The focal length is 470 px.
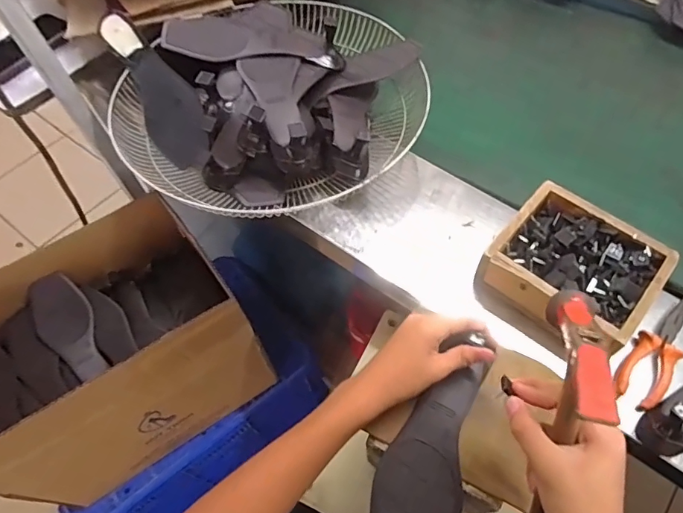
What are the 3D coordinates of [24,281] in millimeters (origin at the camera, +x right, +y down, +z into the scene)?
(-529, 48, 833)

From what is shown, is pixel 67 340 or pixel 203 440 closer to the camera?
pixel 67 340

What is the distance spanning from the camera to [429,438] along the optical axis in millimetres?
437

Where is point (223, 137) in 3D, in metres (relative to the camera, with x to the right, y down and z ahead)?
(-0.150, -0.151, 0.640)

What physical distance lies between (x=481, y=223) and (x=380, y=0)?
0.625 meters

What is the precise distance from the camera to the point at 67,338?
824mm

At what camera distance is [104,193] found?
5.913 ft

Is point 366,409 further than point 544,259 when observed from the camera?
No

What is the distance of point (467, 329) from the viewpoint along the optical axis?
0.447 metres

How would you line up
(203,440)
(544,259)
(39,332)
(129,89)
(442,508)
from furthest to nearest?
(203,440), (39,332), (129,89), (544,259), (442,508)

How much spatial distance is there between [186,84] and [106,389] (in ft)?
1.496

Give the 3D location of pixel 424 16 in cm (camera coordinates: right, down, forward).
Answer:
(17.0, -47.3, 96.9)

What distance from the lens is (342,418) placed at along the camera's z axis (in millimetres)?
425

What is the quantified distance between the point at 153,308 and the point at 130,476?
34.4 centimetres

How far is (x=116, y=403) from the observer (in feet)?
2.419

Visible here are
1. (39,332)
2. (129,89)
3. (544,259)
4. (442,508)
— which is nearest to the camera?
(442,508)

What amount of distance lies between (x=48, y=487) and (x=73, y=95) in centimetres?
64.5

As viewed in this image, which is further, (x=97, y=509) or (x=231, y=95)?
(x=97, y=509)

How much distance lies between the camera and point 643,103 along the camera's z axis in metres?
0.757

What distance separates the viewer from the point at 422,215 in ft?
2.100

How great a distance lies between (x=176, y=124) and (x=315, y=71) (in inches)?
8.38

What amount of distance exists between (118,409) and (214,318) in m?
0.219

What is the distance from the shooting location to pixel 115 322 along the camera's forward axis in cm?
84.8
